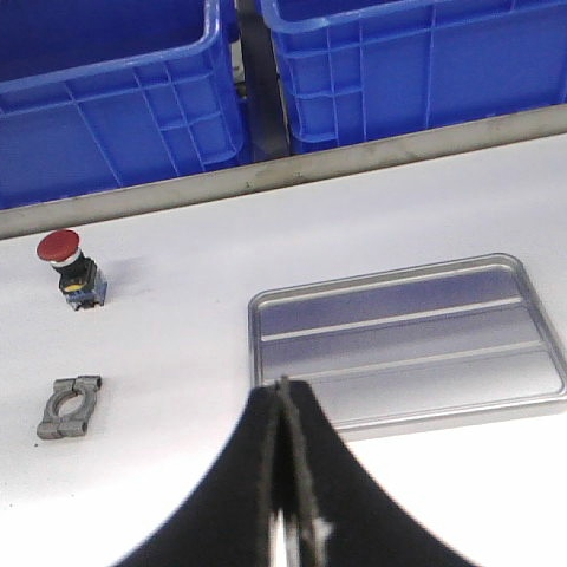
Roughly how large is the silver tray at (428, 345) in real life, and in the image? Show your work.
Real size ≈ 23.0 cm
Opposite edges: (253, 377), (549, 328)
Size in pixels = √((549 - 253)² + (377 - 328)²) = 300 px
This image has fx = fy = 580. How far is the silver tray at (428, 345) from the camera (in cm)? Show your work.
Distance from the camera = focal length · real size / size in pixels = 580 · 23.0 / 300 = 44.5 cm
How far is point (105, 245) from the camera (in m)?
0.618
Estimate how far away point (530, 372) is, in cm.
42.6
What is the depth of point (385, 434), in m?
0.416
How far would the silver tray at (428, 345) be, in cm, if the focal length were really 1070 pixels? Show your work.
Distance from the camera = focal length · real size / size in pixels = 1070 · 23.0 / 300 = 82.0 cm
